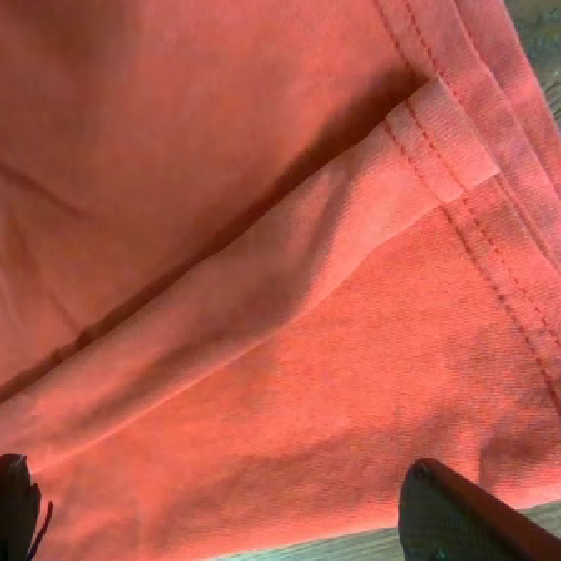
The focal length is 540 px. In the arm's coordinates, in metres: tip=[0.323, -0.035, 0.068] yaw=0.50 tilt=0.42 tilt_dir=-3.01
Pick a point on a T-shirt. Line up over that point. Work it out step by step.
T-shirt: at (160, 238)
Going straight down, the gripper lands at: (316, 336)
Error right in the image ~ -0.052 m
Error up in the image ~ 0.026 m
Image right, in the arm's axes = (cos(yaw), sin(yaw)) = (cos(0.50), sin(0.50)) = (0.878, 0.479)
Image up, in the arm's axes = (-sin(yaw), cos(yaw)) = (-0.479, 0.878)
Move = error right * image right + error up * image up = -0.052 * (0.878, 0.479) + 0.026 * (-0.479, 0.878) = (-0.058, -0.002) m
Target = tip + move = (0.323, -0.035) + (-0.058, -0.002) = (0.265, -0.037) m
Distance to move = sqrt((-0.058)**2 + (-0.002)**2) = 0.058 m
Lined up to begin with (within 0.02 m)? 0.058 >= 0.02, so no
